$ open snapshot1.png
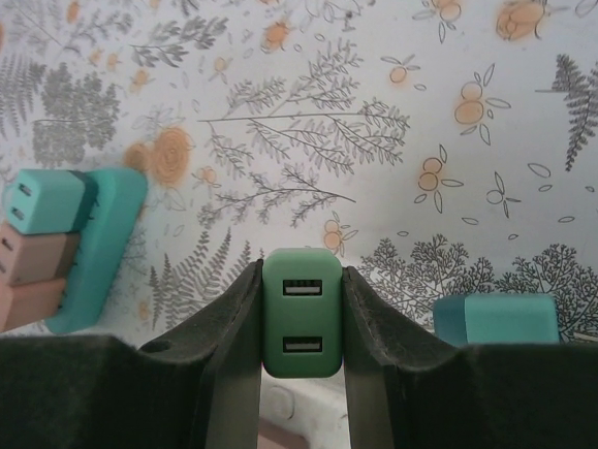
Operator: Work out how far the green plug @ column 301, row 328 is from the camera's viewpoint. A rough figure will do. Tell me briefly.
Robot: Roughly 12 cm from the viewpoint.
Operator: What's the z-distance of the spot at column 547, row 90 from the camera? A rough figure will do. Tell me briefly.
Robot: Depth: 17 cm.
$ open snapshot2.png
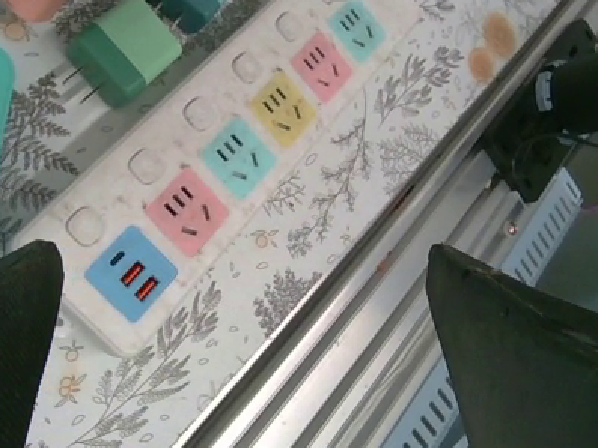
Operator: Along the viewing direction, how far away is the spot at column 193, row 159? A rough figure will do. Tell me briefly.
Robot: 30 cm from the camera.
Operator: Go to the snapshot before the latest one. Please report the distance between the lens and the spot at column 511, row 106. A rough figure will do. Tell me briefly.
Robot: Around 18 cm.
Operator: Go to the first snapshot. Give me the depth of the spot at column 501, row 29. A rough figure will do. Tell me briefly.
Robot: Roughly 18 cm from the viewpoint.
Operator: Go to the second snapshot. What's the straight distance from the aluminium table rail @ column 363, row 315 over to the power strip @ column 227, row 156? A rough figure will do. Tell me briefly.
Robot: approx 15 cm
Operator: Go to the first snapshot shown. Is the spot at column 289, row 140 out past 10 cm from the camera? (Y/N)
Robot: Y.
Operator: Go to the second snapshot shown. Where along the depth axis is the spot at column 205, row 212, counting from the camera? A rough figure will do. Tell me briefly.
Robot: Approximately 30 cm.
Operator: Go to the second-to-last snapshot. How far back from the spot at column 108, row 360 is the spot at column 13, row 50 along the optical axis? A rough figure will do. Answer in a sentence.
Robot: The gap is 43 cm.
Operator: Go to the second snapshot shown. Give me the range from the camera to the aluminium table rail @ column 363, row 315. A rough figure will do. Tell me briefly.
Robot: Estimated at 39 cm.
